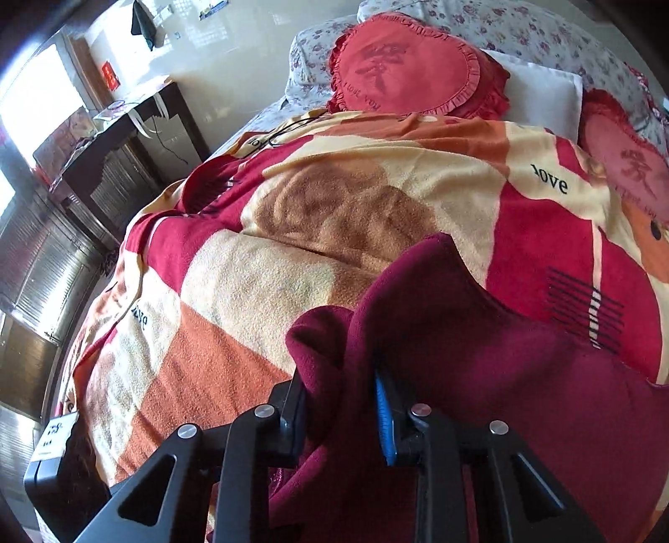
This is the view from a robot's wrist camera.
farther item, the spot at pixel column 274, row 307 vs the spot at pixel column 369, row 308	the spot at pixel column 274, row 307
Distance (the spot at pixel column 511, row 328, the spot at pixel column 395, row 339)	7 cm
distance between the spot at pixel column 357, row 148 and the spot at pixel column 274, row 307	17 cm
